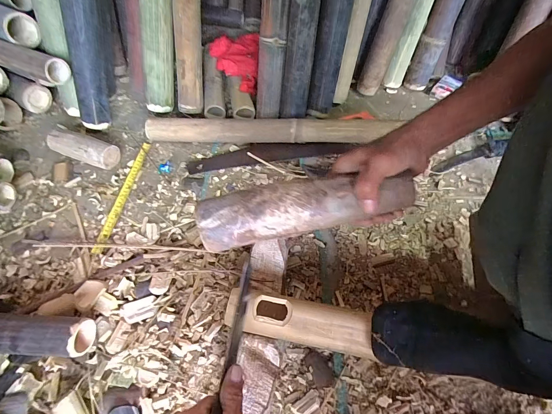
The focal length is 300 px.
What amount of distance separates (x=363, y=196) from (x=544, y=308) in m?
0.190

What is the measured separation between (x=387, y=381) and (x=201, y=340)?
0.314 meters

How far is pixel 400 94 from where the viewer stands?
2.862 ft

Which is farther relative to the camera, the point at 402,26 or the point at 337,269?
the point at 402,26

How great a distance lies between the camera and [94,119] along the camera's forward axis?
70.8cm

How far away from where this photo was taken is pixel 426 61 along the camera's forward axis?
80.5 cm

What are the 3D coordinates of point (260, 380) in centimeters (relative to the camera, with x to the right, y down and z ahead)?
(-2.3, 25.7, 44.2)

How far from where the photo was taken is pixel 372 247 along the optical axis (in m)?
0.610

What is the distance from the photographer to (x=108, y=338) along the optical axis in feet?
1.643

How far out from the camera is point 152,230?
61.5cm

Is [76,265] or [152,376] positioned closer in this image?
[152,376]

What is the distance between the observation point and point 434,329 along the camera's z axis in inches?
16.33

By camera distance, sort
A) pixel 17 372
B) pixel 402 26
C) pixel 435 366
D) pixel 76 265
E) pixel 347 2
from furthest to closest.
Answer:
pixel 402 26 → pixel 347 2 → pixel 76 265 → pixel 17 372 → pixel 435 366

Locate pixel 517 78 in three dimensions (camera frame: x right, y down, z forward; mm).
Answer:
(260, -138, 320)

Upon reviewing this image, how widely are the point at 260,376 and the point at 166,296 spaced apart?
218 millimetres

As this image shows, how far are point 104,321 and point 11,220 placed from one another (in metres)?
0.316

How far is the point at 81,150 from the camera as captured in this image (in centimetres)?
65.9

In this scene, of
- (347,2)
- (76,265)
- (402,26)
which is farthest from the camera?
(402,26)

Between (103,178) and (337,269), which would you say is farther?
(103,178)

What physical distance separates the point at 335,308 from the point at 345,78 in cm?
61.6

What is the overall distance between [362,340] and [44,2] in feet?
2.927

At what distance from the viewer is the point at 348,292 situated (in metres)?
0.557

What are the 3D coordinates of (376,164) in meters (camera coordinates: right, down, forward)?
(0.107, -0.046, 0.316)
